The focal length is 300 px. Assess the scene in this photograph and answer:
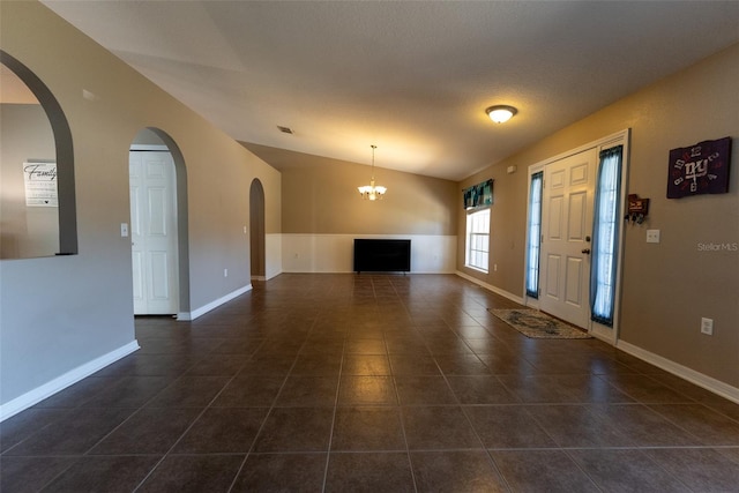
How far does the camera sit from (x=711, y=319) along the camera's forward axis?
215 cm

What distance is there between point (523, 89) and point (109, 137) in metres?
3.63

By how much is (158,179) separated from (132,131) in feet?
3.09

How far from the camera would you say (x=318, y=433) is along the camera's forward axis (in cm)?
165

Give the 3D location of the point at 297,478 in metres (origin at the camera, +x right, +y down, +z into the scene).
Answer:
(-0.32, 1.03, 1.35)

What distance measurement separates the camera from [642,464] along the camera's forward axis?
1451mm

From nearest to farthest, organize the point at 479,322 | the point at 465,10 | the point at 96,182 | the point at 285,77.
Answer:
the point at 465,10 → the point at 96,182 → the point at 285,77 → the point at 479,322

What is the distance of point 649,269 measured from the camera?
2619 millimetres

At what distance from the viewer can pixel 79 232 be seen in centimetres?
224

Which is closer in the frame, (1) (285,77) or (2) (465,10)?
(2) (465,10)

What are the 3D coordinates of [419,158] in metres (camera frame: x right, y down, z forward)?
(1.00, -1.75, 6.05)

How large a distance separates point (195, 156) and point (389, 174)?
4.84 metres

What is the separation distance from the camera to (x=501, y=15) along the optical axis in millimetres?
1915

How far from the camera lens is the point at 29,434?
162cm

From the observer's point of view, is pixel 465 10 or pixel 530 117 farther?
pixel 530 117

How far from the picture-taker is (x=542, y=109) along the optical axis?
3227 mm

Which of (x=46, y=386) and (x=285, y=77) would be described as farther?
(x=285, y=77)

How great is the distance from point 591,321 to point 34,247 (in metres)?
5.79

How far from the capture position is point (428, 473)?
4.54 feet

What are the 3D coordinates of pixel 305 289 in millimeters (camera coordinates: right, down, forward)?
(-1214, 809, 5750)

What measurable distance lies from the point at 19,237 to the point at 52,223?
329 millimetres

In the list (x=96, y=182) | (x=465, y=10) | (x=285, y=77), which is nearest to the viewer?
(x=465, y=10)

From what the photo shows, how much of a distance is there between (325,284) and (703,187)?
5391 millimetres
